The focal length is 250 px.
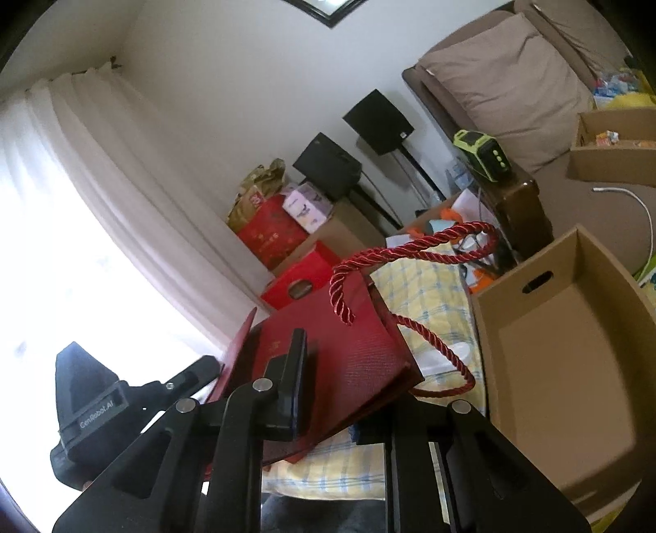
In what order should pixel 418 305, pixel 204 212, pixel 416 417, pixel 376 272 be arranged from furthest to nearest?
pixel 204 212, pixel 376 272, pixel 418 305, pixel 416 417

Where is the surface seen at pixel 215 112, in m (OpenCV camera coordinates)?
(-0.556, -0.832, 1.043)

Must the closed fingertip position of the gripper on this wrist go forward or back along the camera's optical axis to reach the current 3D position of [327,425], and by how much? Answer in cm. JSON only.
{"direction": "back", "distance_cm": 5.7}

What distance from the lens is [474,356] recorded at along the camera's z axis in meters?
0.237

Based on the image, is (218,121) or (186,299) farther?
(218,121)

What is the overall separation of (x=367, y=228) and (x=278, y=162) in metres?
0.472

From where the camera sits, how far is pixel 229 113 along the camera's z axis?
104.1 centimetres

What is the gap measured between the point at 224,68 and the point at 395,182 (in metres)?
1.055

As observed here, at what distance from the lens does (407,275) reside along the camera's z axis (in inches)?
15.74

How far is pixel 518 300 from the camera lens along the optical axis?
0.344 meters

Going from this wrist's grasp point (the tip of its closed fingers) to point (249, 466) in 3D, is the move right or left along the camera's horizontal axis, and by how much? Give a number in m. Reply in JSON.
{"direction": "left", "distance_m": 0.019}

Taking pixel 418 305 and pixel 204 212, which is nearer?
pixel 418 305

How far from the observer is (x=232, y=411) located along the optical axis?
6.4 centimetres

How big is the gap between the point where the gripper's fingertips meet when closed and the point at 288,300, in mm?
852

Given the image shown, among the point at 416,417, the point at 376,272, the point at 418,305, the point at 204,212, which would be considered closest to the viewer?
the point at 416,417

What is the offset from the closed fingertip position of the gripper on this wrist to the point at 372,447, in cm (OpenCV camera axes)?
(5.0, 14.1, 7.9)

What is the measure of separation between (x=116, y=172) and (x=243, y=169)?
67.4 centimetres

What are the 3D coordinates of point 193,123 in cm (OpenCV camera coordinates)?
(-69.9, -81.4, 107.8)

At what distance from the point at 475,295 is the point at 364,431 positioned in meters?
0.389

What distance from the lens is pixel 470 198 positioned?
66.9cm

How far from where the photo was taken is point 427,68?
0.606 meters

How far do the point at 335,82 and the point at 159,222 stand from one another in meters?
0.930

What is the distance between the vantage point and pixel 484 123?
556 millimetres

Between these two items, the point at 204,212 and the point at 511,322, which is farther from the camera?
the point at 204,212

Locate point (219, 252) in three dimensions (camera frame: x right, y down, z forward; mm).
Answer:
(-395, -76, 918)

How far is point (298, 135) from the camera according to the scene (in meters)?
1.072

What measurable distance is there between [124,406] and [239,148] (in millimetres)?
1312
